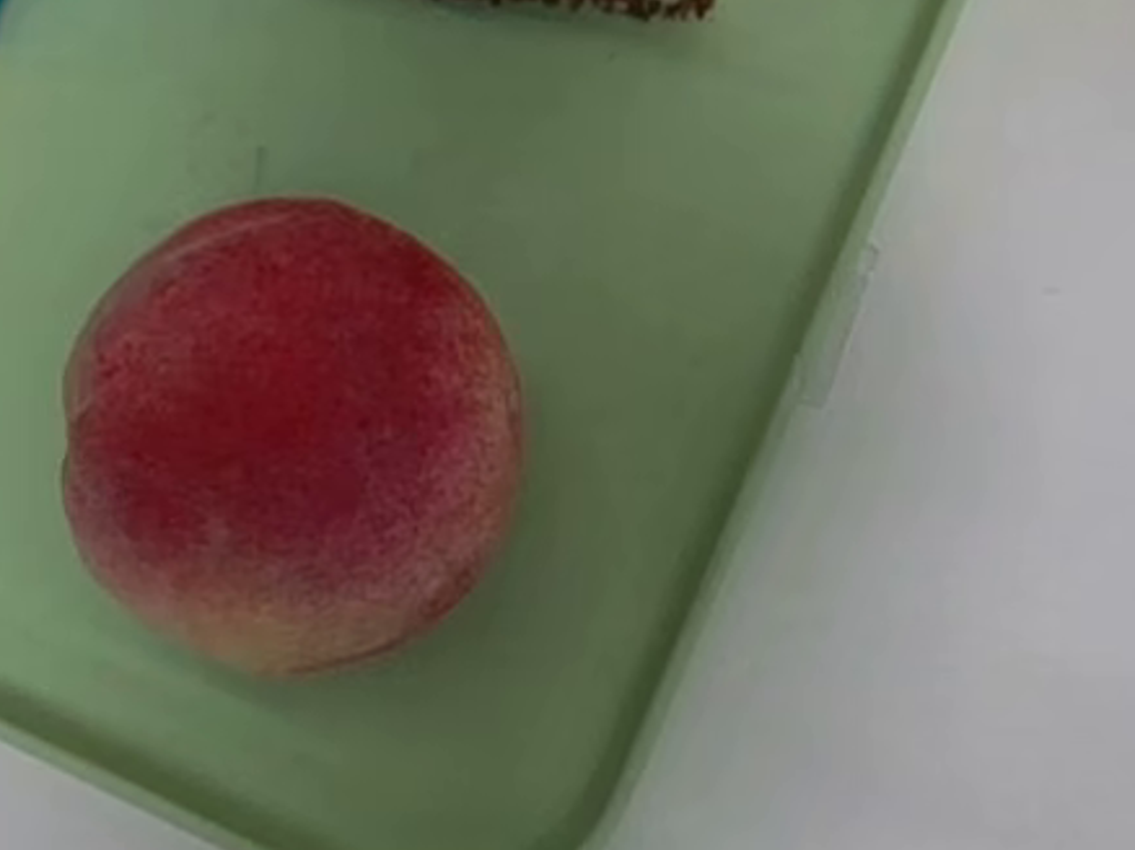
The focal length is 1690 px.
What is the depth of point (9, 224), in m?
0.321
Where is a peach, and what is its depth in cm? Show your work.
Position in the image: (296, 384)
Endpoints: (292, 200), (292, 672)
Span in the image = 672 - 200 = 472 px
True span ≈ 7.1 cm
Depth = focal length · true span / span in the image = 1690 · 7.1 / 472 = 25.4 cm
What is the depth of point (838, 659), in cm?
28.6
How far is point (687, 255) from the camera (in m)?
0.301
